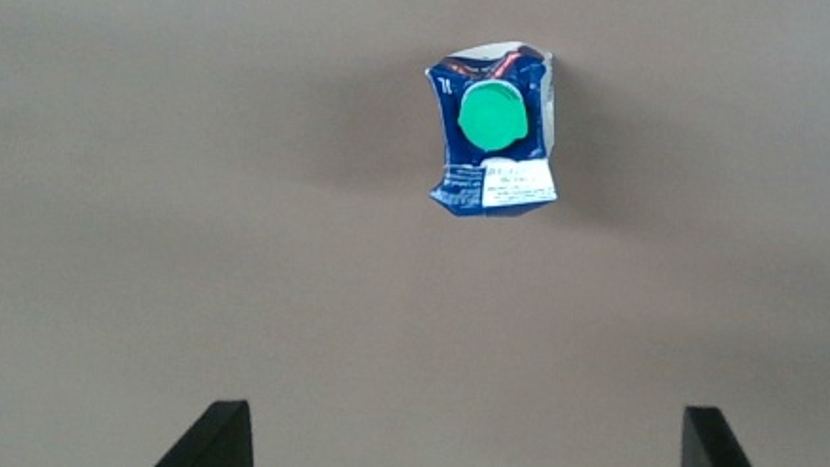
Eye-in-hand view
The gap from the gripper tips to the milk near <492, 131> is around 20.4 cm.
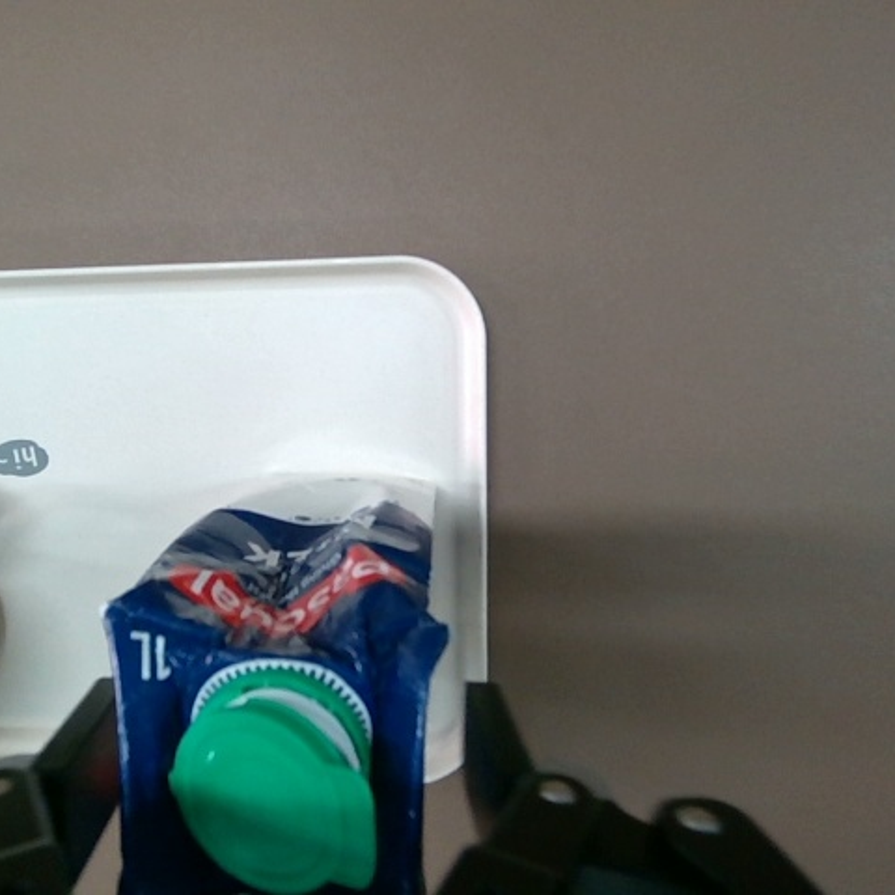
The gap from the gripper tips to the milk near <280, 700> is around 5.1 cm.
